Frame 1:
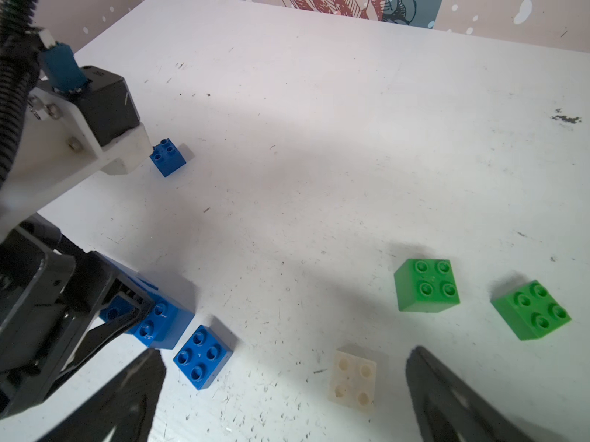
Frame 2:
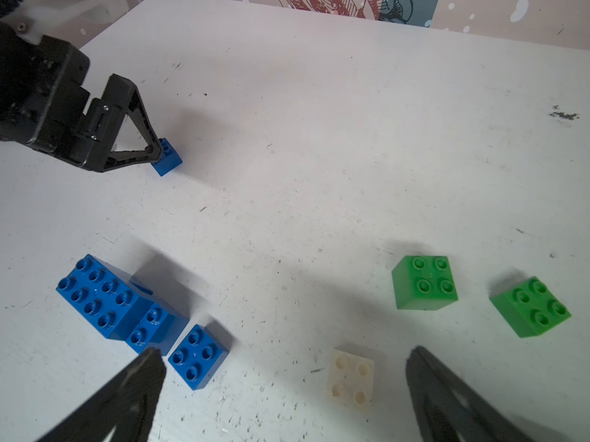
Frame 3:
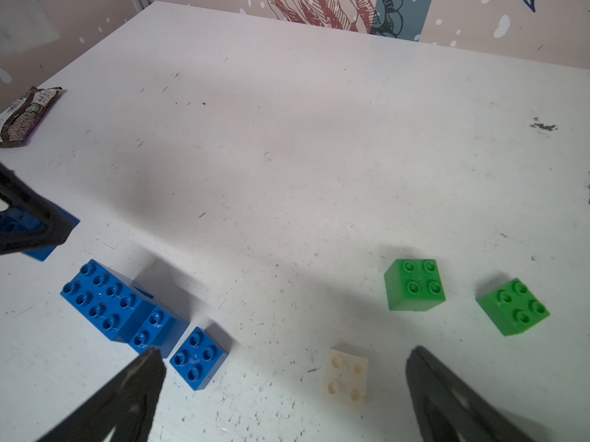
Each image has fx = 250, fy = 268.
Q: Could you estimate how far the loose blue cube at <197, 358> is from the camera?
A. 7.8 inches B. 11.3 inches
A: A
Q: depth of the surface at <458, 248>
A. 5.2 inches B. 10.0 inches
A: B
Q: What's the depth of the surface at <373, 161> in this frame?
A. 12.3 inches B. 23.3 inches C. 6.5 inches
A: A
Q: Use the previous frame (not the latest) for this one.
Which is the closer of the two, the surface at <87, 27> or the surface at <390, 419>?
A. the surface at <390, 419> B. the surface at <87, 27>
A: A
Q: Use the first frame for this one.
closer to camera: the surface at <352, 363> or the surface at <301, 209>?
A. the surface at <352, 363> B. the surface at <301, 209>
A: A
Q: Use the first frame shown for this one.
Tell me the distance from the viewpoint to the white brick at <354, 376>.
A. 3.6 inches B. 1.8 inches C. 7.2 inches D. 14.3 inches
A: C
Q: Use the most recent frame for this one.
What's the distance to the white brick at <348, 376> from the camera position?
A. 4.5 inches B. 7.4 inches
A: B
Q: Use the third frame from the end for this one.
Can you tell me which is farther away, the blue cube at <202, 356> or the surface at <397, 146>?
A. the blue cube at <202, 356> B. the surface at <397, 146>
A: B
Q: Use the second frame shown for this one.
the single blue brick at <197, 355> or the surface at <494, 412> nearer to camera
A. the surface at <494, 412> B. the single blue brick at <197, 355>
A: A
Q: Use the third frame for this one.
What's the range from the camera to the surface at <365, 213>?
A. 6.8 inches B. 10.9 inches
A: B
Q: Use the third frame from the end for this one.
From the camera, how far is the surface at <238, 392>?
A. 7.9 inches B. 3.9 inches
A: A
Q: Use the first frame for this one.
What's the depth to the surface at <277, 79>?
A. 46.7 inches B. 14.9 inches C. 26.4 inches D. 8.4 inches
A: B
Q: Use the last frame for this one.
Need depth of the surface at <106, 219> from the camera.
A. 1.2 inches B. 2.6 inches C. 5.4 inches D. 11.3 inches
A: D
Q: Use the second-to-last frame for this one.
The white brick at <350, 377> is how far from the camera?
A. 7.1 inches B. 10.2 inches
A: A
